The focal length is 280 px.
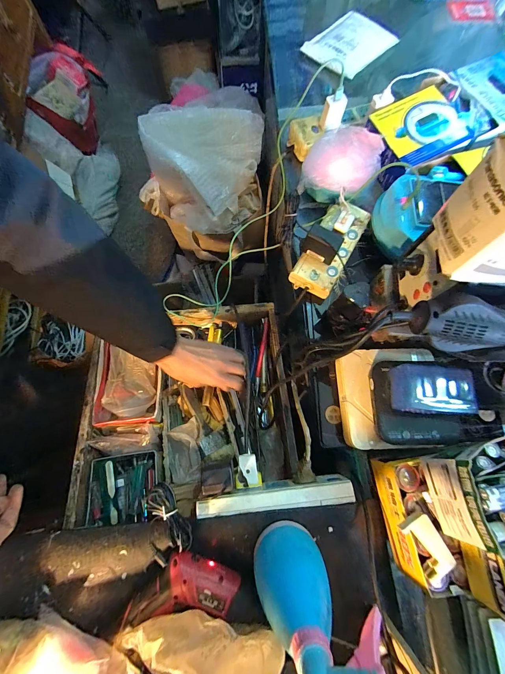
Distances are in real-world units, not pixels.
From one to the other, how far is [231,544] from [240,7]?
2021 millimetres

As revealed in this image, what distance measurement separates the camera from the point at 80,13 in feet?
4.911

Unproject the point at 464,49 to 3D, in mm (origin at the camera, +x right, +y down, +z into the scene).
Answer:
(686, -931, 898)

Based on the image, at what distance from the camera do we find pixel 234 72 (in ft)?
4.594

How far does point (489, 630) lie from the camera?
289mm

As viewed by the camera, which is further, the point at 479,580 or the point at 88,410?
the point at 88,410

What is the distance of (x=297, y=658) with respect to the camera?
21.5 centimetres

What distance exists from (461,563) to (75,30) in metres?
2.662

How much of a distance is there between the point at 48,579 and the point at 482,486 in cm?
50.3

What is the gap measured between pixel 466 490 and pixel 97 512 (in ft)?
1.667

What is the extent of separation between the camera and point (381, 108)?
497 mm

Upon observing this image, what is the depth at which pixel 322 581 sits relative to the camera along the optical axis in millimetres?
296

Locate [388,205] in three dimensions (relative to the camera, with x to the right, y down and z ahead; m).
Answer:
(0.225, -0.216, 0.458)

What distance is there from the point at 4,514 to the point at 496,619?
1.911 ft

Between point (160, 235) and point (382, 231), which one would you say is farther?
point (160, 235)

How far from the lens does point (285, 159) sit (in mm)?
562

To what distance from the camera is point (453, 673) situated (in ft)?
1.099

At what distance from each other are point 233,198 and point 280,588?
726 millimetres

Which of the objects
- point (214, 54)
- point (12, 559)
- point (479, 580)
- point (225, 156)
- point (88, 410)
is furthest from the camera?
point (214, 54)

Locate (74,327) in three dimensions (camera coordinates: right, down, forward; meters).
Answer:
(-0.697, -0.036, 1.083)

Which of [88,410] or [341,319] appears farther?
[88,410]

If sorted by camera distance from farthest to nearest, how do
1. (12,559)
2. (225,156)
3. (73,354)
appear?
(73,354), (225,156), (12,559)

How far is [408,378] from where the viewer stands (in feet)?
1.139
